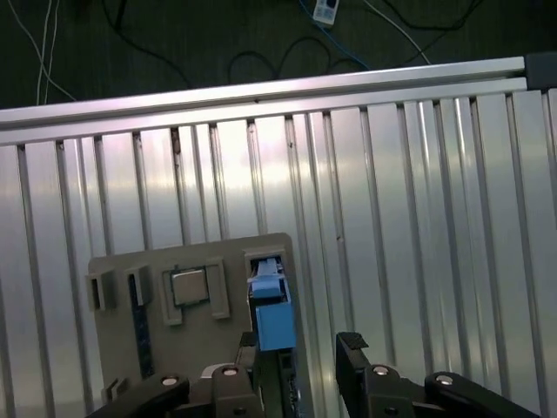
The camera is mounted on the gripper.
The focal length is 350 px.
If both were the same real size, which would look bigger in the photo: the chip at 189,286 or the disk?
the disk

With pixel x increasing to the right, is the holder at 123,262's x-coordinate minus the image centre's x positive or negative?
negative

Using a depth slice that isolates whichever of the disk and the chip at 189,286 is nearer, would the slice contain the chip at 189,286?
no

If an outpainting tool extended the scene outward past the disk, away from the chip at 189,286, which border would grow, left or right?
right

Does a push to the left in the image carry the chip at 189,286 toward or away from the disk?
away from

